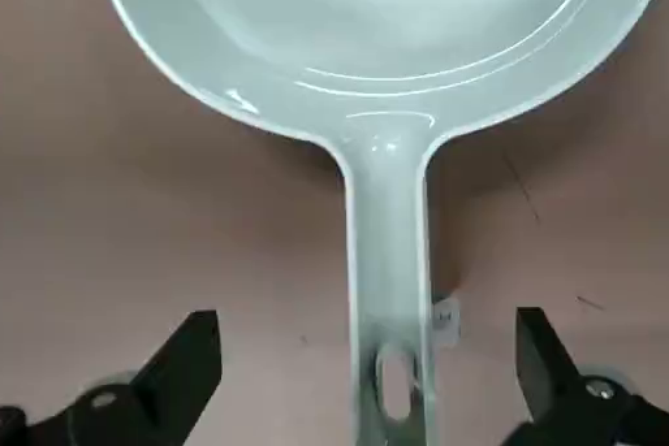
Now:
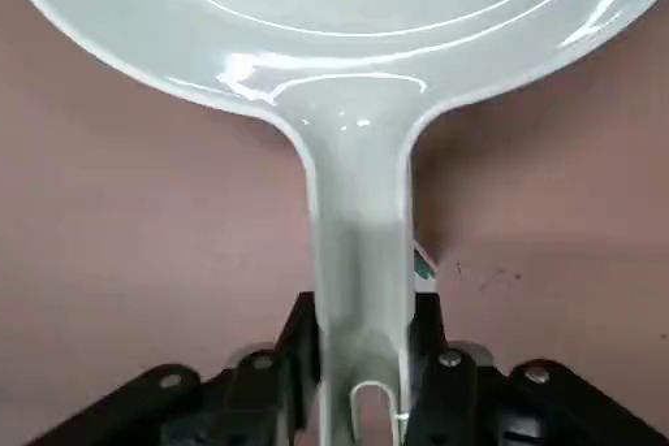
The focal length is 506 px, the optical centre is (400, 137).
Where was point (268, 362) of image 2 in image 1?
on the gripper
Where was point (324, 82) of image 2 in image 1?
moved
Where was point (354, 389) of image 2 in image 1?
moved
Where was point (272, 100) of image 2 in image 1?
moved
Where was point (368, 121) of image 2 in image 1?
moved
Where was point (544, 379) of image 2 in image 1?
on the gripper
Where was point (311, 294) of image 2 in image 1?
on the gripper
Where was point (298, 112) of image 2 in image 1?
moved
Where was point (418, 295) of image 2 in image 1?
on the gripper
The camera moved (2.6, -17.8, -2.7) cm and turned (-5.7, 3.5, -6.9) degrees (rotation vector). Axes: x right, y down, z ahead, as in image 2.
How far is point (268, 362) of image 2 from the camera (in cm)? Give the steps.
In image 1: it moves with the camera, so can't triangulate
Depth by eye ≈ 10.9 cm
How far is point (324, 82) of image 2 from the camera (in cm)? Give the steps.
In image 1: it moved, so can't triangulate
Depth by eye ≈ 16.8 cm
